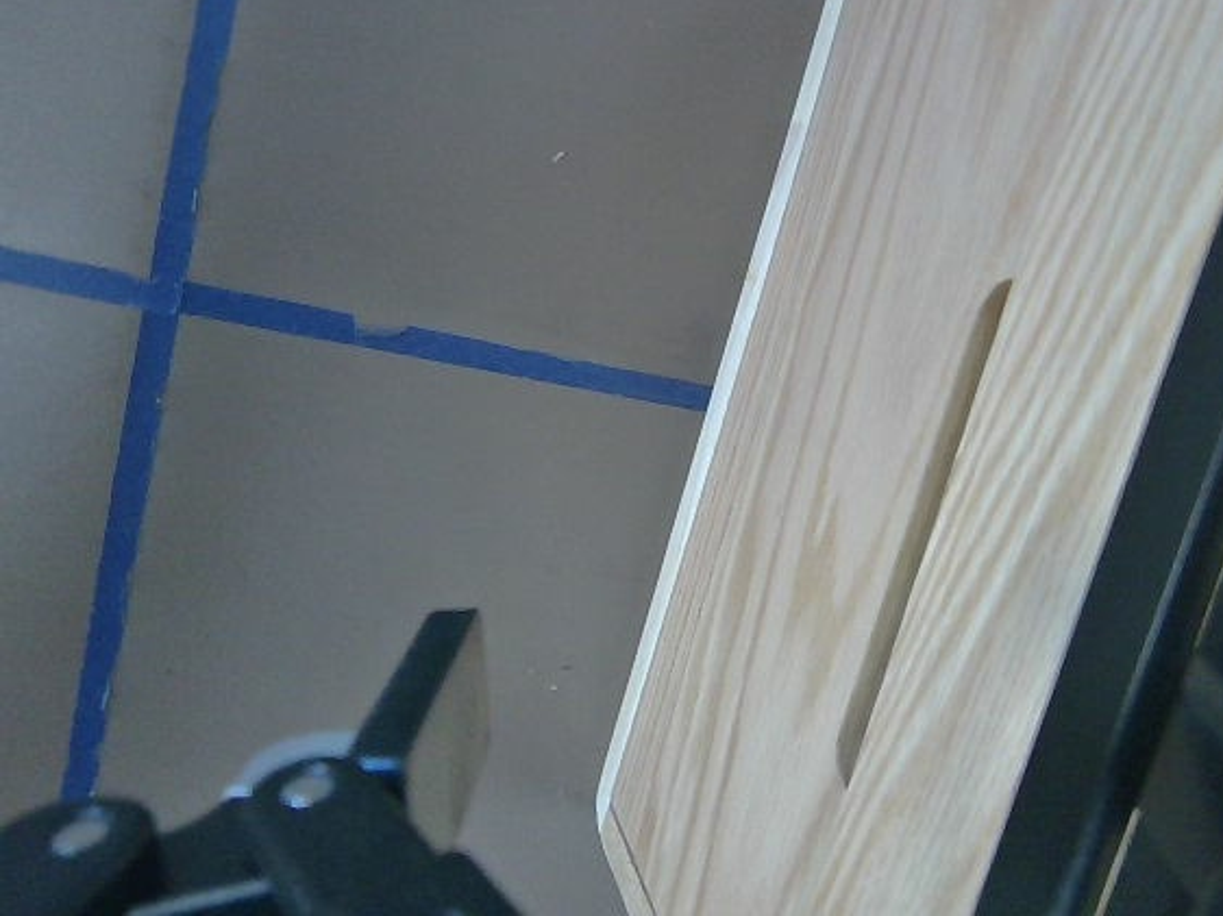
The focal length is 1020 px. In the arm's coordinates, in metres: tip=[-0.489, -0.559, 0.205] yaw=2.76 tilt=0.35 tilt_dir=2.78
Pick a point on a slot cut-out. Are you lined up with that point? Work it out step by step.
Slot cut-out: pixel (923, 527)
Spot straight below the gripper: (558, 394)
Gap right in the image ≈ 0.058 m
Gap up in the image ≈ -0.008 m
Image right, in the arm's axes = (cos(yaw), sin(yaw)) = (cos(2.76), sin(2.76)) = (-0.928, 0.372)
Image up, in the arm's axes = (-sin(yaw), cos(yaw)) = (-0.372, -0.928)
Move = gap right · image right + gap up · image up = 0.058 · (-0.928, 0.372) + (-0.008) · (-0.372, -0.928) = (-0.051, 0.029) m
Target = tip + move = (-0.489, -0.559) + (-0.051, 0.029) = (-0.540, -0.530) m
Distance to move = √((-0.051)² + 0.029²) = 0.059 m
Lined up (within 0.02 m)? 0.059 ≥ 0.02, so no
